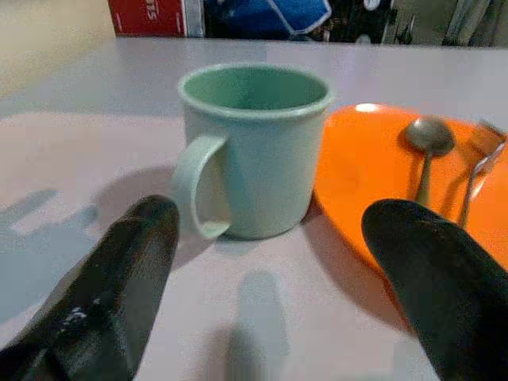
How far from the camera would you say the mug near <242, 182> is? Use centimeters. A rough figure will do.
16 cm.

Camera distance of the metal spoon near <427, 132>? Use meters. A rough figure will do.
0.27 m.

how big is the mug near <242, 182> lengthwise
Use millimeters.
108 mm.

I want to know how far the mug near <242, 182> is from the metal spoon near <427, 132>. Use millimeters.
194 mm.

